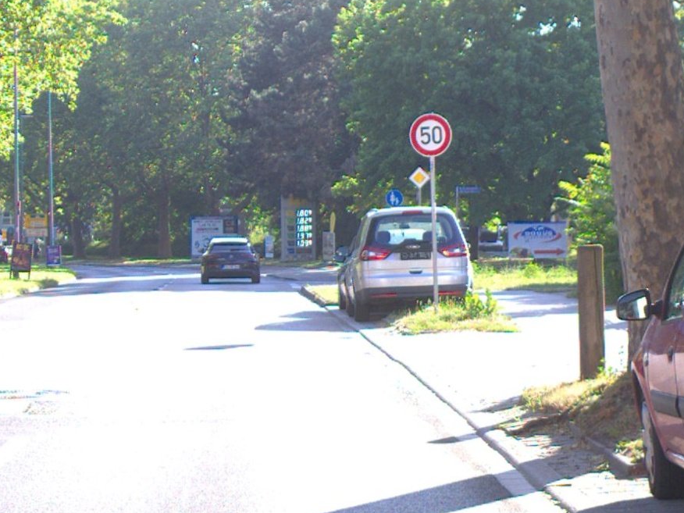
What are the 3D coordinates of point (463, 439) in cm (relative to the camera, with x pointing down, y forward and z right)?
(120, 1776, 80)

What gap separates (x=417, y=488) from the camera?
14500 millimetres

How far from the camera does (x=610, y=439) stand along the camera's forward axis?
16.5 m

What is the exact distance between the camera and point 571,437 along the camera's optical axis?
17.2 metres

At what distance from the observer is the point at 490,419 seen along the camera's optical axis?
19336 millimetres

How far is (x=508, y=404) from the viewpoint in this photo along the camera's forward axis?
2071 centimetres

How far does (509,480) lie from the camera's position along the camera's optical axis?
1504cm

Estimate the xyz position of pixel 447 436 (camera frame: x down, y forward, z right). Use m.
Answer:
(1.19, 17.89, 0.71)

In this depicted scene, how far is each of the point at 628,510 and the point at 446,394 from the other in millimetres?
9141

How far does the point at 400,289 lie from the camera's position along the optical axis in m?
40.2

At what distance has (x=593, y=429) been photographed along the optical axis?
17.2 m

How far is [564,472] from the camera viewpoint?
15204 millimetres

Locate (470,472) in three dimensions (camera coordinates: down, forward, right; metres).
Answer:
(1.24, 15.45, 0.74)
